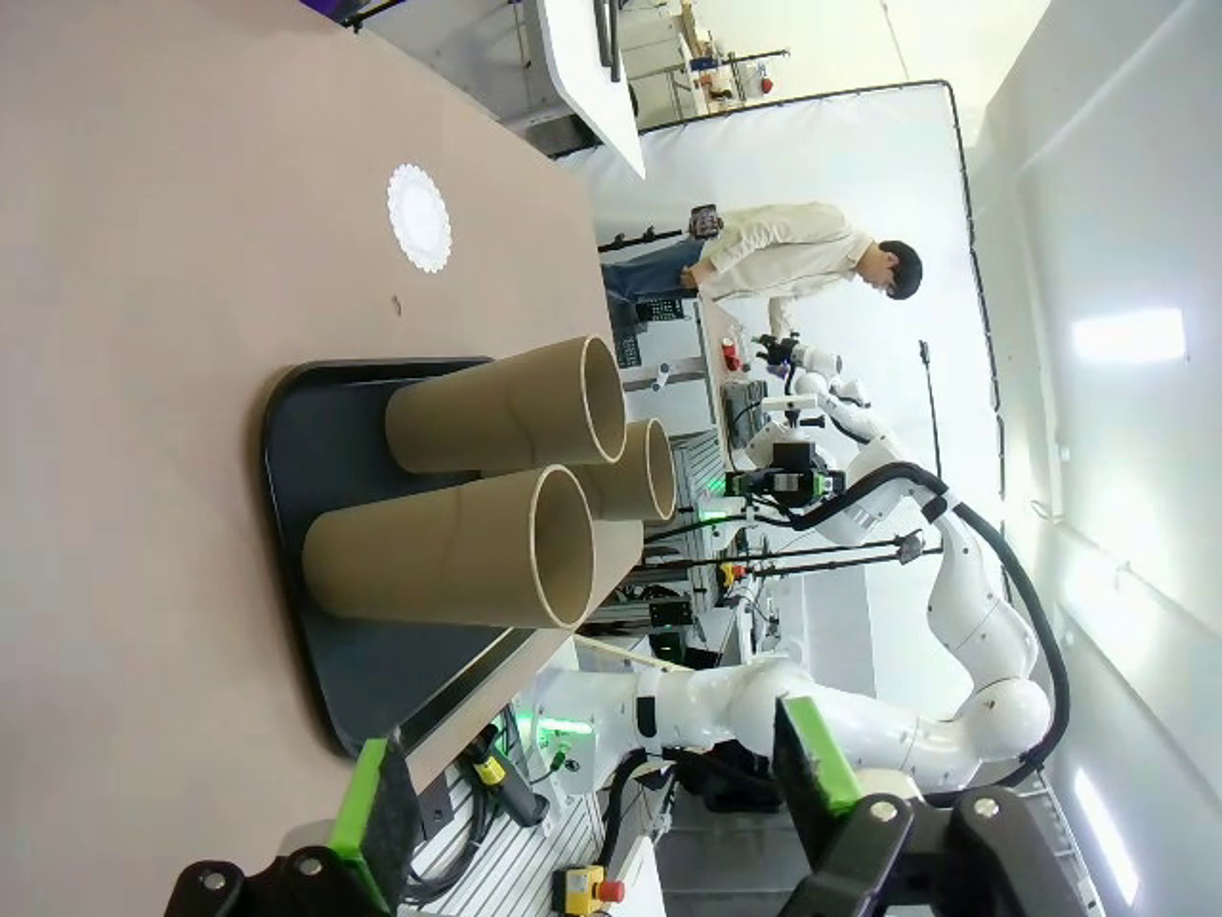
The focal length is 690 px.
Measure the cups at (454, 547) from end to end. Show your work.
Real span ≈ 16.9 cm
Edge pixels: (306, 547), (598, 547)
Apparent span = 598 - 306 = 292 px
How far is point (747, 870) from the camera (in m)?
2.83
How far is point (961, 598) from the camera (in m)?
0.83
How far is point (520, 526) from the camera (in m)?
0.32
